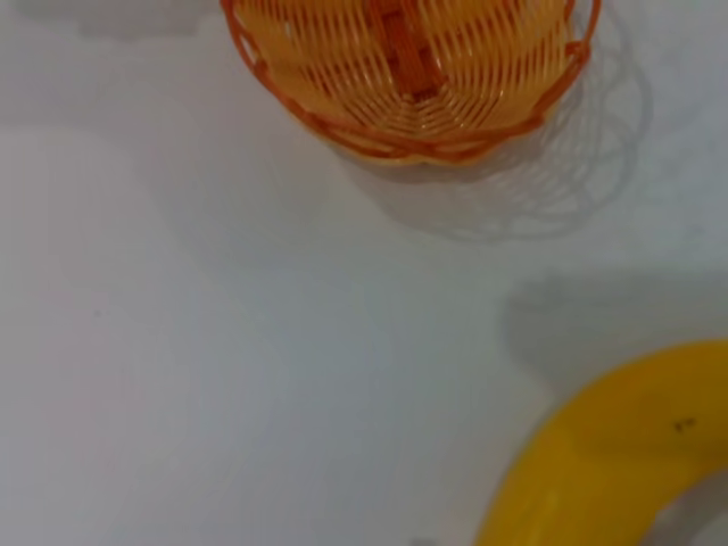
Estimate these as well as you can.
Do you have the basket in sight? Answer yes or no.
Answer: yes
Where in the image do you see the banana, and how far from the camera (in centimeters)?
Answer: x=603, y=466, 19.6cm
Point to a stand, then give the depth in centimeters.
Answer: stand not visible
